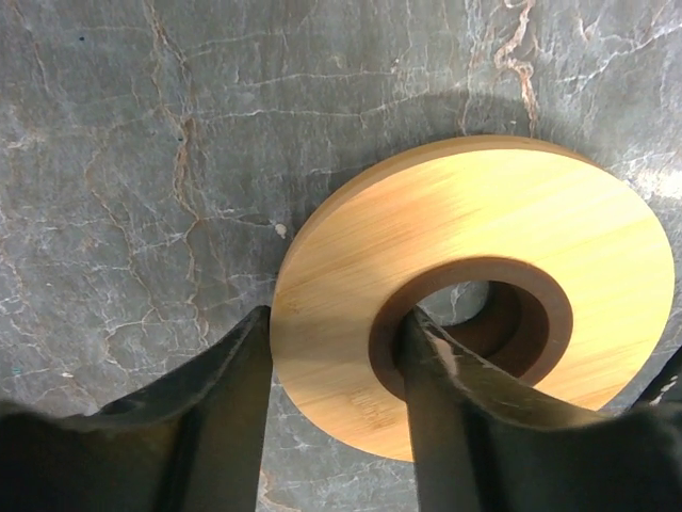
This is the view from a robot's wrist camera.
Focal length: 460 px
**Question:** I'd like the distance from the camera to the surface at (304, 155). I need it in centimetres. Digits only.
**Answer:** 13.3

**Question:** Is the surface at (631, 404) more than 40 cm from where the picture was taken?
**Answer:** no

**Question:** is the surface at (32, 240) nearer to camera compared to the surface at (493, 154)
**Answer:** no

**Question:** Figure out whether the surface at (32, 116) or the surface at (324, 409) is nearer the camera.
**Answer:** surface at (32, 116)

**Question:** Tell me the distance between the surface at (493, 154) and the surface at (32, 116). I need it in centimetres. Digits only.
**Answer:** 12.3

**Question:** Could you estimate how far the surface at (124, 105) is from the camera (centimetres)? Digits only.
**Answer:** 12.5

